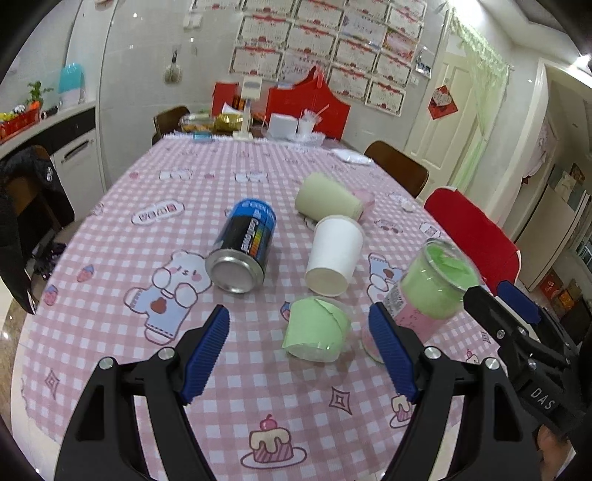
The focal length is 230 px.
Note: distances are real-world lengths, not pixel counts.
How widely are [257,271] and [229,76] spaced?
121.0cm

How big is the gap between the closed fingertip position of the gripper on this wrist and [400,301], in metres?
0.105

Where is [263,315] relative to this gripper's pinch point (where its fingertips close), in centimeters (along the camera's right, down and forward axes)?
(-3.6, 3.9, 10.8)

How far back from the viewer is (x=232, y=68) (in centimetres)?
89.5

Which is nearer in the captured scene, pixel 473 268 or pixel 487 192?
pixel 473 268

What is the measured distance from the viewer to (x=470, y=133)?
60.00 inches

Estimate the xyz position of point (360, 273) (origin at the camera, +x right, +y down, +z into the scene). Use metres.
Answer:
(0.094, 0.039, 0.329)

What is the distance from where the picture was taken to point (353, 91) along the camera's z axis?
1101 millimetres

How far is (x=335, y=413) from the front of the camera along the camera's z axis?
168 mm

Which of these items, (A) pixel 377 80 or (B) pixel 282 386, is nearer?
(B) pixel 282 386

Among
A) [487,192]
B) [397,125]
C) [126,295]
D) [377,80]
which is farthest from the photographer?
[487,192]

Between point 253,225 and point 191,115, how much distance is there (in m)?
0.778

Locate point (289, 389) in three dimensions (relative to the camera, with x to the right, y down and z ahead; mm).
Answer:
(-7, 130, 181)

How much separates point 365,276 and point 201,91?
49.00 inches

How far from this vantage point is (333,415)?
166mm

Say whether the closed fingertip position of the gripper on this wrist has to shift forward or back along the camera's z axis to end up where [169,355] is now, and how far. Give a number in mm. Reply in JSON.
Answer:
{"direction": "back", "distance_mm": 61}

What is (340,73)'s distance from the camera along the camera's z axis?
1013 mm

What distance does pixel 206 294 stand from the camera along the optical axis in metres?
0.239

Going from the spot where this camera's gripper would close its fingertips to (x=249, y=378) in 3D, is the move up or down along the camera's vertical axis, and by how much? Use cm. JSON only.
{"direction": "down", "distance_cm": 8.5}

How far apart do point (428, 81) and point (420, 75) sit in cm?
8.3

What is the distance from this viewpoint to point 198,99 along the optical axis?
3.176 ft

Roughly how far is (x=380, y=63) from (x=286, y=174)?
1155 mm

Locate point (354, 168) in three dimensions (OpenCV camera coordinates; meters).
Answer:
(0.194, -0.265, 0.725)

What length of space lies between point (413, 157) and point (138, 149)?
249.2 cm

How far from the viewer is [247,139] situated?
72.1cm

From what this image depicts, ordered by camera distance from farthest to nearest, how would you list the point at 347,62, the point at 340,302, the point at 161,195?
the point at 347,62
the point at 161,195
the point at 340,302
